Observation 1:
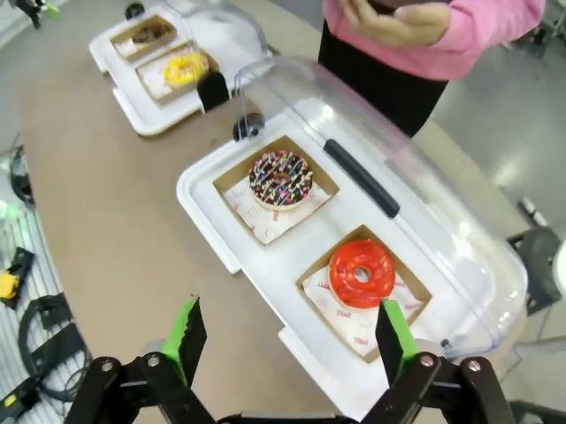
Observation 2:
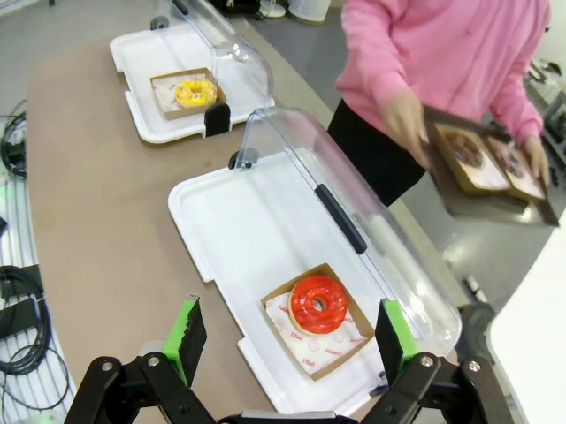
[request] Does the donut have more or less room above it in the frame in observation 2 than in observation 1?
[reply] More
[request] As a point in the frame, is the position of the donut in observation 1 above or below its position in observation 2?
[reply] Above
